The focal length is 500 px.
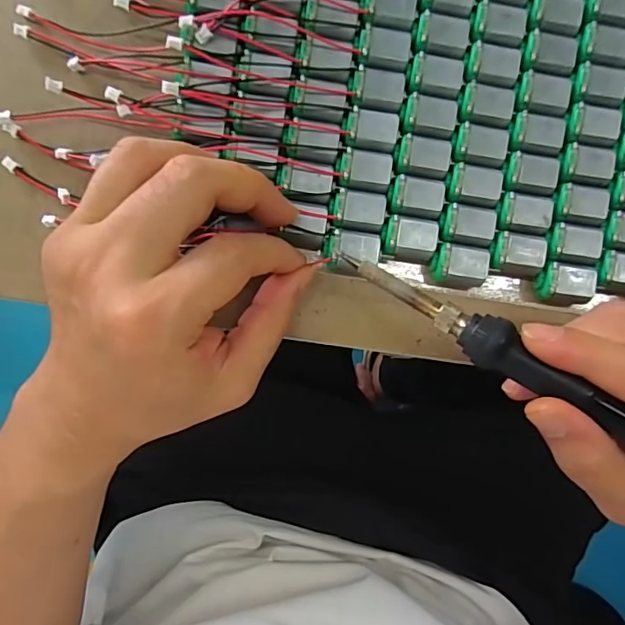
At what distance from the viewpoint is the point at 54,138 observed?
0.252 meters

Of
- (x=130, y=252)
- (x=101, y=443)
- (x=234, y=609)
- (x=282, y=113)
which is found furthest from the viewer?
(x=234, y=609)

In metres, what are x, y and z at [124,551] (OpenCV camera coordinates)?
(-0.148, 0.187, 0.378)

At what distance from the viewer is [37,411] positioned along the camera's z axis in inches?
8.63

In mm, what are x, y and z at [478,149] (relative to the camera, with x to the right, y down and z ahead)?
(80, -78, 251)

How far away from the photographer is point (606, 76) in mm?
255

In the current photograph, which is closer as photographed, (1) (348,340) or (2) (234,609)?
(1) (348,340)

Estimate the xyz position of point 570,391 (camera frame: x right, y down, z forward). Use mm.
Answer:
(100, 31, 192)

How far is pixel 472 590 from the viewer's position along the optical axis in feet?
1.168

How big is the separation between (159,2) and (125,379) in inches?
7.22

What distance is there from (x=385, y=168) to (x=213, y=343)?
0.117 metres

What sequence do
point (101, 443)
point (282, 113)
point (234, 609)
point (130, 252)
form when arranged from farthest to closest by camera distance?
point (234, 609)
point (282, 113)
point (101, 443)
point (130, 252)

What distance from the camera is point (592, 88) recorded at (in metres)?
0.254

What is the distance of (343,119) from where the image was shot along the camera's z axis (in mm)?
249

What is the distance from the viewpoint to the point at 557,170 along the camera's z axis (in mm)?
251

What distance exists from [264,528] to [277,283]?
208mm

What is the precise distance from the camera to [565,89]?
0.255 metres

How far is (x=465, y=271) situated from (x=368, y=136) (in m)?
0.080

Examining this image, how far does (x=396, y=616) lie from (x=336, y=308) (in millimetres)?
196

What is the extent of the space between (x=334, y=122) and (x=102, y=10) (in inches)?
5.03

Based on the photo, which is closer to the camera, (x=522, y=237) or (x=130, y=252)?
(x=130, y=252)

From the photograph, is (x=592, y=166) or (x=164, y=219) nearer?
(x=164, y=219)

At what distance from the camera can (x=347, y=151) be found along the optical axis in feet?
0.812
